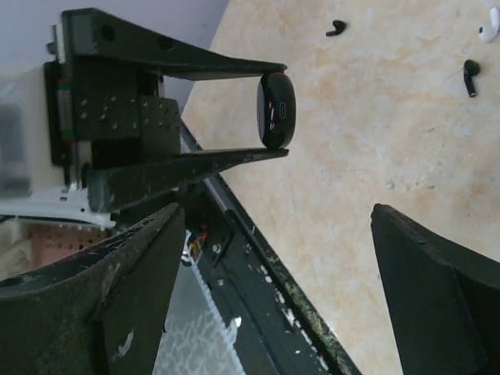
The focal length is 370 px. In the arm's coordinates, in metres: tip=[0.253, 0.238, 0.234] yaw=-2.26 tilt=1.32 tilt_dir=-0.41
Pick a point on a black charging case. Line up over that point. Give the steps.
Black charging case: pixel (276, 100)
Going straight down, the gripper lands at: (485, 247)
Error right in the picture ≈ -0.036 m
Error up in the picture ≈ 0.074 m
Picture right, in the arm's axes = (cos(yaw), sin(yaw)) = (cos(-2.26), sin(-2.26)) = (-0.636, -0.772)
Picture up, in the arm's axes = (-sin(yaw), cos(yaw)) = (0.772, -0.636)
Move = error right × picture right + error up × picture up = -0.036 × (-0.636, -0.772) + 0.074 × (0.772, -0.636) = (0.080, -0.019) m
Target = tip + move = (0.253, 0.238) + (0.080, -0.019) = (0.333, 0.219) m
Distance to move = √(0.080² + (-0.019)²) = 0.082 m
Already lined up (within 0.02 m)? 0.082 ≥ 0.02, so no
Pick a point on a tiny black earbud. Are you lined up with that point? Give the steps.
Tiny black earbud: pixel (339, 25)
Going straight down, the gripper lands at: (485, 247)
Error right in the picture ≈ -0.120 m
Error up in the picture ≈ 0.275 m
Picture right, in the arm's axes = (cos(yaw), sin(yaw)) = (cos(-2.26), sin(-2.26)) = (-0.636, -0.772)
Picture up, in the arm's axes = (-sin(yaw), cos(yaw)) = (0.772, -0.636)
Move = error right × picture right + error up × picture up = -0.120 × (-0.636, -0.772) + 0.275 × (0.772, -0.636) = (0.289, -0.082) m
Target = tip + move = (0.253, 0.238) + (0.289, -0.082) = (0.542, 0.156) m
Distance to move = √(0.289² + (-0.082)²) = 0.300 m
Lined up (within 0.02 m)? 0.300 ≥ 0.02, so no
